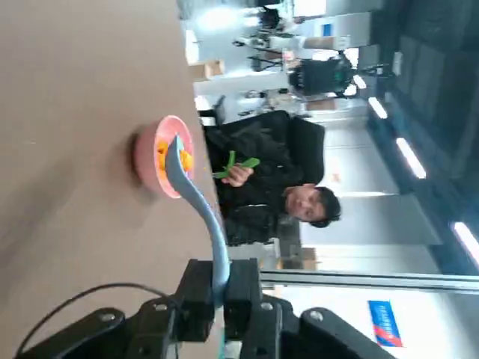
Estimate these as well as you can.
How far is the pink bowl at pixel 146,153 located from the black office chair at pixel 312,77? Roughly 191.6 cm in a straight line.
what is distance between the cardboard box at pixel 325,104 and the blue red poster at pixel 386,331 ~276.4 cm
